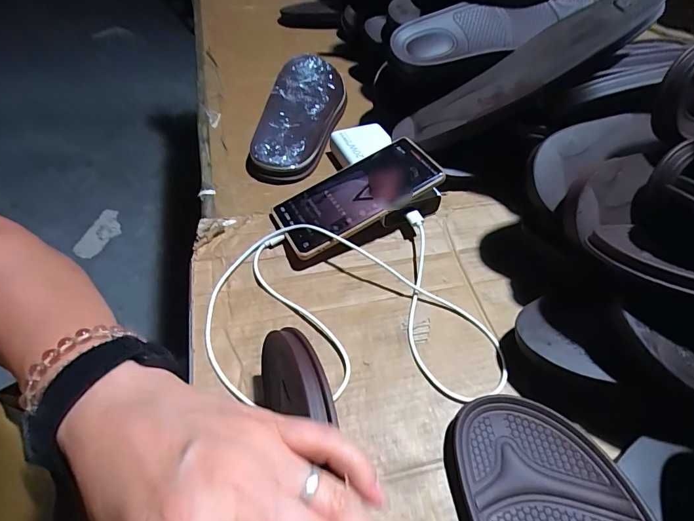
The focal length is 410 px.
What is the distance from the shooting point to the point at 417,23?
1.519ft

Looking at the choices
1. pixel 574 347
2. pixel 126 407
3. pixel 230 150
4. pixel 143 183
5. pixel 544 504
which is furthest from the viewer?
pixel 143 183

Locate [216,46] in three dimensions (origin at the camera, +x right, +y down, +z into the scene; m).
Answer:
(-0.263, -0.431, 0.818)

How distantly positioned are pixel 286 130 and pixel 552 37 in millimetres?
304

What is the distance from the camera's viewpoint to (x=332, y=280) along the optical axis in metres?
0.385

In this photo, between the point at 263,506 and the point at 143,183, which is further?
the point at 143,183

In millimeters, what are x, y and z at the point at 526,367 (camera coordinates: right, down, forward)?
(153, 92, 345)

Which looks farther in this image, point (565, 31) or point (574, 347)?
point (565, 31)

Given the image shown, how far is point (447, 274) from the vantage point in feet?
1.315

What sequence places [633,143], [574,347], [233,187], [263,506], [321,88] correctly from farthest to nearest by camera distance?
1. [321,88]
2. [233,187]
3. [633,143]
4. [574,347]
5. [263,506]

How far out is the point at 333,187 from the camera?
1.356 feet

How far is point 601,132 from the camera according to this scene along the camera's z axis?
358mm

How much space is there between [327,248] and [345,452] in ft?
0.736

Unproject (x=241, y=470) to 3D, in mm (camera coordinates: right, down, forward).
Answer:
(-41, 81, 158)

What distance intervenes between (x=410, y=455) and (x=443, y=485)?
0.028m

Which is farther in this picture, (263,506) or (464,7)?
(464,7)

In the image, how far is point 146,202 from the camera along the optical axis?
1.710 metres

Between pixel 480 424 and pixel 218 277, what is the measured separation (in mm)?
251

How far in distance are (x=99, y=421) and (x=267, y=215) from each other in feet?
0.863

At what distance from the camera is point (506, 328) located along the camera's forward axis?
36.2 centimetres

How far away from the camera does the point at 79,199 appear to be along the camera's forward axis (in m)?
1.735

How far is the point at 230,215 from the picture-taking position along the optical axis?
1.359 feet

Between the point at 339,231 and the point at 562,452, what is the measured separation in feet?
0.797
